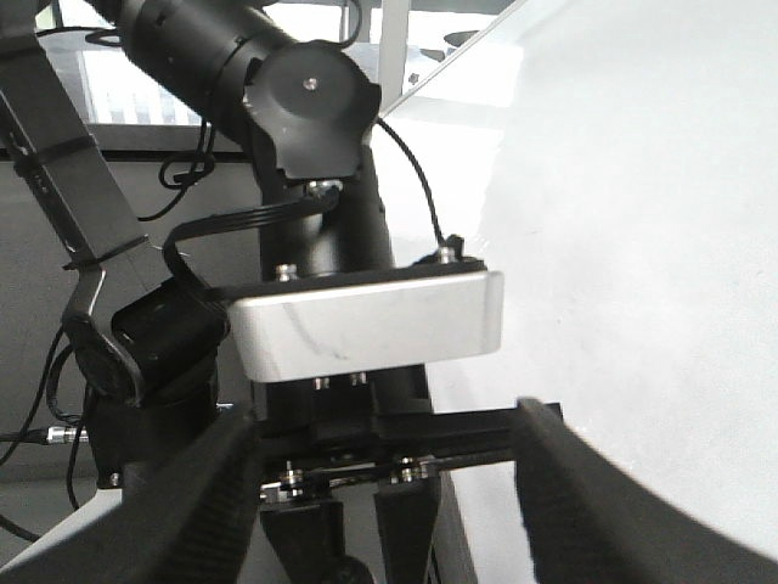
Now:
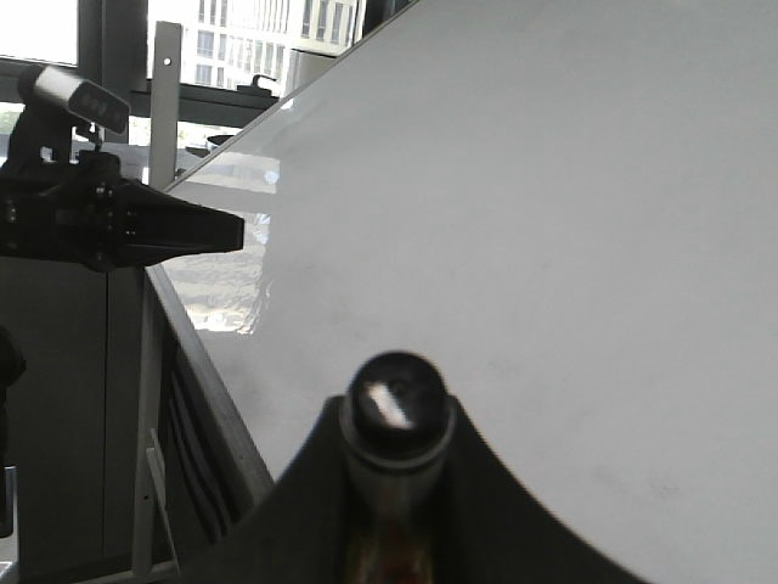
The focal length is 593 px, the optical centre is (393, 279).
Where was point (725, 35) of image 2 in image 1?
out of view
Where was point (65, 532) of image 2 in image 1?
hidden
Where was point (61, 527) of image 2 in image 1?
hidden
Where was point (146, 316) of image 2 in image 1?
hidden
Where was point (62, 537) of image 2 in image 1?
hidden
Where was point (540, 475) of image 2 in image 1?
out of view
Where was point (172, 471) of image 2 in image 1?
hidden
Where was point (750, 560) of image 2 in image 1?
out of view
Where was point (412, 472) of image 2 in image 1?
on the gripper
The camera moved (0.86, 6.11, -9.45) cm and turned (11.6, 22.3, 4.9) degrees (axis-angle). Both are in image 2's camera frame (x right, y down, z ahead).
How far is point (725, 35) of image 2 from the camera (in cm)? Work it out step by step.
In image 1: out of view, so can't triangulate
Depth by eye ≈ 48.3 cm
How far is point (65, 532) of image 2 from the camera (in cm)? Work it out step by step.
In image 1: hidden, so can't triangulate
Depth by eye ≈ 106.5 cm
